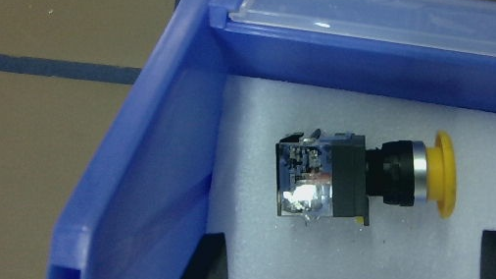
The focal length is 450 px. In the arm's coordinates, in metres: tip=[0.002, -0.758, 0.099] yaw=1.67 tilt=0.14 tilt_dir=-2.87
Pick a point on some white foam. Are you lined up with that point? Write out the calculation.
White foam: pixel (409, 263)
Where the gripper would land: (346, 218)
Error right in the image ≈ 0.031 m
Error up in the image ≈ -0.030 m
Image right, in the arm's axes = (cos(yaw), sin(yaw)) = (cos(1.67), sin(1.67)) = (-0.099, 0.995)
Image up, in the arm's axes = (-sin(yaw), cos(yaw)) = (-0.995, -0.099)
Move = error right × image right + error up × image up = 0.031 × (-0.099, 0.995) + (-0.030) × (-0.995, -0.099) = (0.027, 0.034) m
Target = tip + move = (0.002, -0.758) + (0.027, 0.034) = (0.029, -0.724) m
Length of the move = √(0.027² + 0.034²) = 0.043 m
Lined up (within 0.02 m)? 0.043 ≥ 0.02, so no
